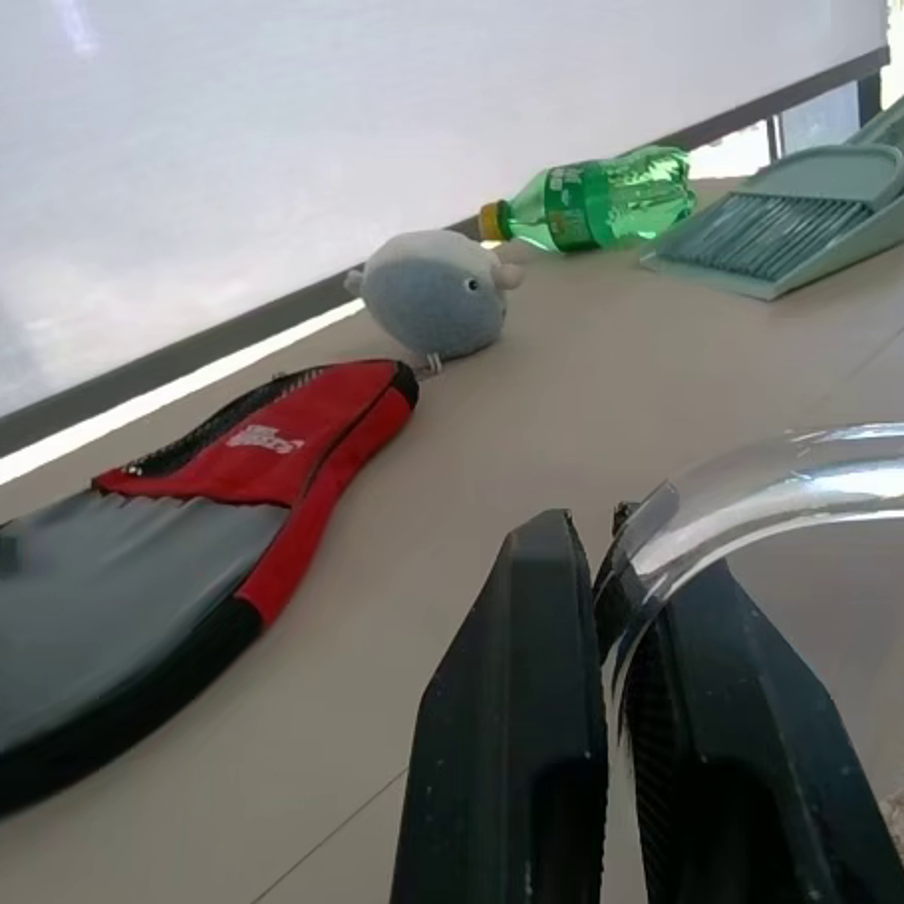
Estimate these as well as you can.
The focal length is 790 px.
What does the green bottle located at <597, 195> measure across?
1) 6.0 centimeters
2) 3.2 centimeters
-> 1) 6.0 centimeters
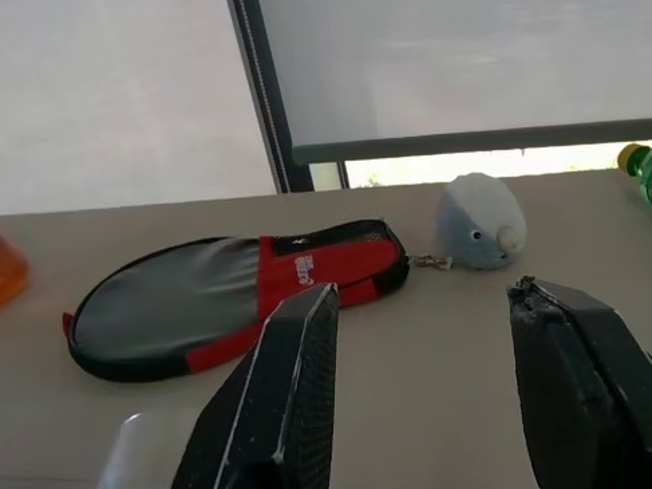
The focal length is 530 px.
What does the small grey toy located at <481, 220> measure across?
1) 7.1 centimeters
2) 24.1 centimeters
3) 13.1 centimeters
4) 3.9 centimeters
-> 1) 7.1 centimeters
